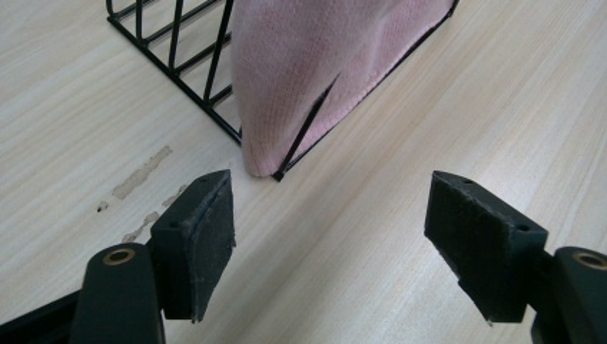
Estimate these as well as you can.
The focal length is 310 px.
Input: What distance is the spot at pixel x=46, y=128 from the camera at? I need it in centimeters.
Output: 18.1
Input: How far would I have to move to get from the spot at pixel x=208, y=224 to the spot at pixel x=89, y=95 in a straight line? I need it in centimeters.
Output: 16.8
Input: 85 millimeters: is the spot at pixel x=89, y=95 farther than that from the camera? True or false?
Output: True
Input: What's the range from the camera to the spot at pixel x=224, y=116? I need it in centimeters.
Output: 19.4
